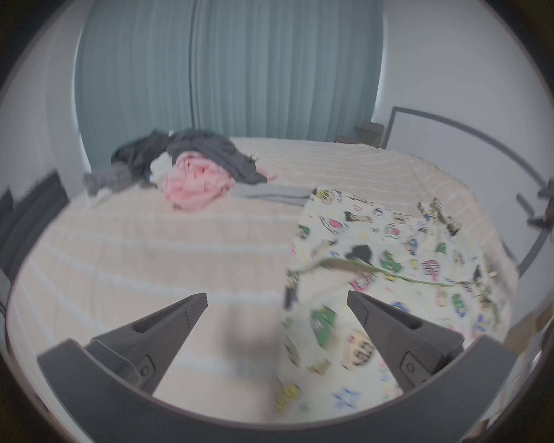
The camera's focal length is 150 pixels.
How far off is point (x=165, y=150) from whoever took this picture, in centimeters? 32.9 centimeters.
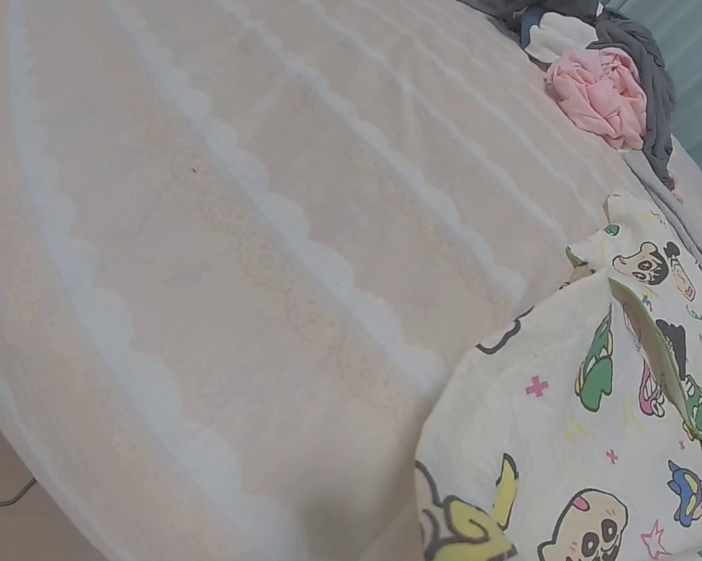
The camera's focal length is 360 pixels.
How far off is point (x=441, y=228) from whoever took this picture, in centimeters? 18.0 centimeters.
